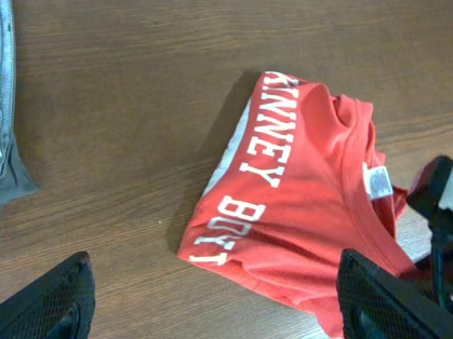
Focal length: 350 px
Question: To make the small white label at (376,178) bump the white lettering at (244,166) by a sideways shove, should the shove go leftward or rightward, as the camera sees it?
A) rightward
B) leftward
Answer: B) leftward

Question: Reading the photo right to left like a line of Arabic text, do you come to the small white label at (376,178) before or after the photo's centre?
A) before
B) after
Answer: A) before

